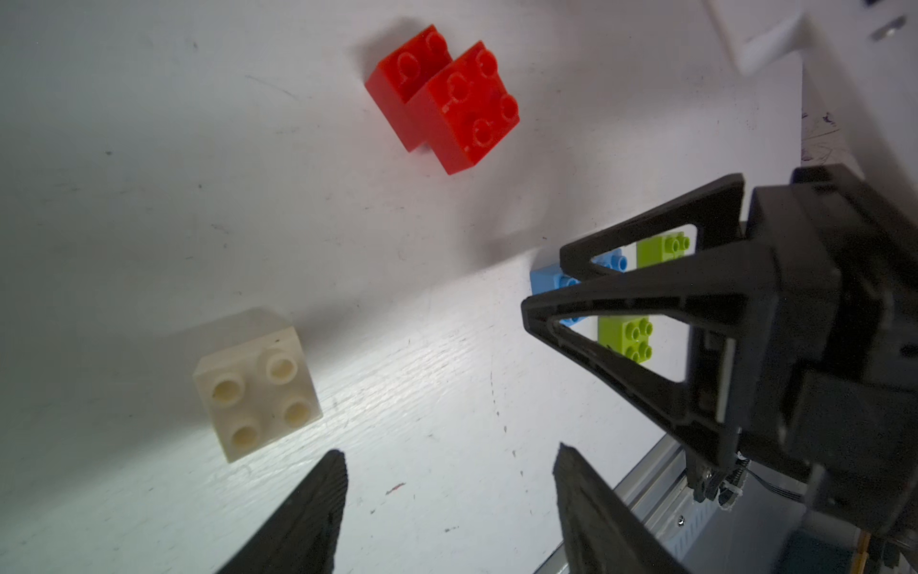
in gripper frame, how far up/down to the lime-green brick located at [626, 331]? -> 3.8 cm down
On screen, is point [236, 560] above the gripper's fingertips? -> No
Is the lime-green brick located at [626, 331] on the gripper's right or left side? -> Right
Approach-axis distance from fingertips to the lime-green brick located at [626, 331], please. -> 11.9 cm
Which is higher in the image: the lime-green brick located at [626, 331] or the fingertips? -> The lime-green brick located at [626, 331]
